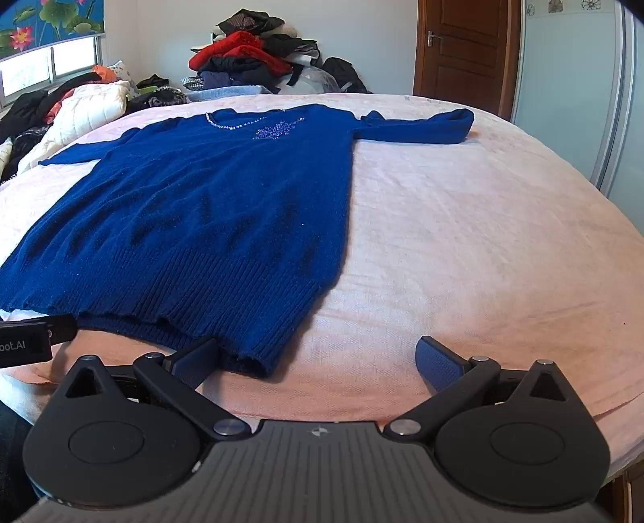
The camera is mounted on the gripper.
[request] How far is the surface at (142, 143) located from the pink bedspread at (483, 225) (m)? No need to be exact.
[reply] Around 0.52 meters.
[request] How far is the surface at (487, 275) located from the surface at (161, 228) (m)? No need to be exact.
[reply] Around 0.24 meters.
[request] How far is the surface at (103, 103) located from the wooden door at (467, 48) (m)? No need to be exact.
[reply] Around 2.49 meters.
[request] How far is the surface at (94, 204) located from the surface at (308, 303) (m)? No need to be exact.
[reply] Around 0.29 meters.
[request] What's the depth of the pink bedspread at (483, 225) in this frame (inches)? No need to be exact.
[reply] Around 9 inches.
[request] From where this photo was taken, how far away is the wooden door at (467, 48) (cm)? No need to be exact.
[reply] Around 171 centimeters.
